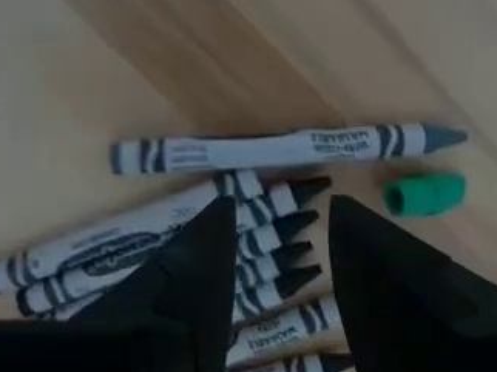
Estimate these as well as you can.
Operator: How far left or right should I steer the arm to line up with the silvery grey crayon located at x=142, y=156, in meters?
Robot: Something like 0.035 m left.
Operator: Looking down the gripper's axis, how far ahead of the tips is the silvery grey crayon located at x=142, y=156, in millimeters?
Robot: 23 mm along the approach axis.
